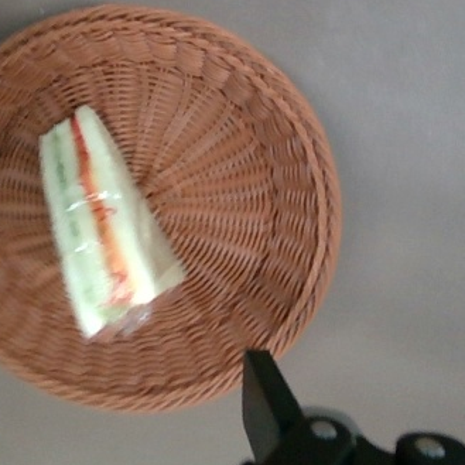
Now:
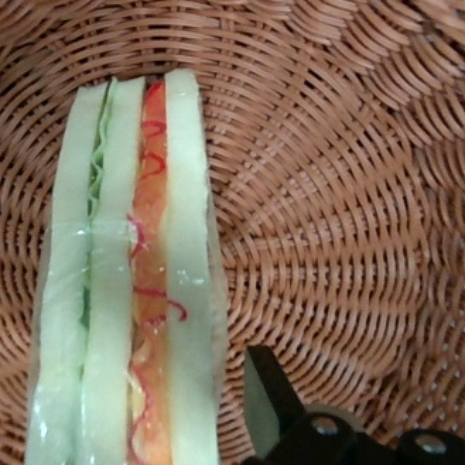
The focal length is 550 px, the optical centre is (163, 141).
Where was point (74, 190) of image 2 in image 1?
[53, 182]
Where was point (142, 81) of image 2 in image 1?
[67, 119]
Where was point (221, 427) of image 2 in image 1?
[201, 281]
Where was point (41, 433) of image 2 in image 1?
[74, 282]
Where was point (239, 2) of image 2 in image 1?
[98, 59]
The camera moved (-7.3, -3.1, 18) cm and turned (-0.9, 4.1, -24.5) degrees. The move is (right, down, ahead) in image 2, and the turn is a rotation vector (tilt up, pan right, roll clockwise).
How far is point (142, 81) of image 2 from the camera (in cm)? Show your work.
In image 1: (67, 119)
Lens distortion: small
Corrected for the turn = (67, 119) rotated by (0.9, -4.1, 24.5) degrees = (47, 63)
Parallax in x = 47 - 142 = -95 px
Pixels from centre = 47 - 163 = -116 px
Depth = (focal length · move right - pixels from centre · move ahead) / parallax = (550 · (-7.3) - (-116) · 18) / (-95) = (-4015 - (-2088)) / (-95) = -1927 / (-95) = 20.3 cm
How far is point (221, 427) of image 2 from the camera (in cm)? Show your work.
In image 1: (201, 281)
Lens distortion: small
Corrected for the turn = (201, 281) rotated by (0.9, -4.1, 24.5) degrees = (103, 267)
Parallax in y = 267 - 427 = -160 px
Pixels from centre = 267 - 141 = 126 px
Depth = (focal length · move down - pixels from centre · move ahead) / parallax = (550 · (-3.1) - 126 · 18) / (-160) = (-1705 - 2268) / (-160) = -3973 / (-160) = 24.8 cm
